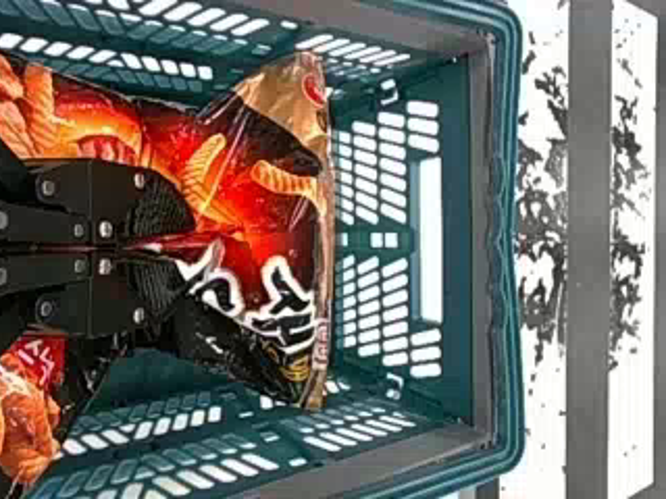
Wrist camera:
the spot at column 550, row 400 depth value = 173.6 centimetres
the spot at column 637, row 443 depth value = 210.2 centimetres
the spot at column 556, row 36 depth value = 171.8 centimetres
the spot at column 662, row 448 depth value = 223.4 centimetres
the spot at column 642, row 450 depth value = 212.6 centimetres
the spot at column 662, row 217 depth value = 219.5 centimetres
